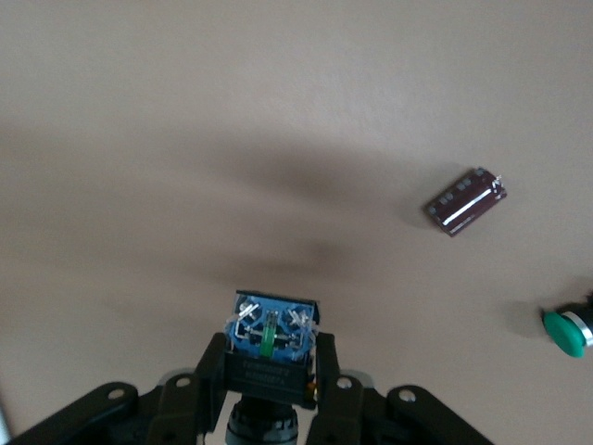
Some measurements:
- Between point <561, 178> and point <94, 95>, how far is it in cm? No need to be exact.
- approx. 38 cm
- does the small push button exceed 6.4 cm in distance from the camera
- yep
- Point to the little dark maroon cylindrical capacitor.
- <466, 200>
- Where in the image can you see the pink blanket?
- no pink blanket visible
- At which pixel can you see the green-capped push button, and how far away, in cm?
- <566, 334>, 29 cm
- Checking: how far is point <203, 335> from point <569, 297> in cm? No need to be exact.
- approx. 33 cm
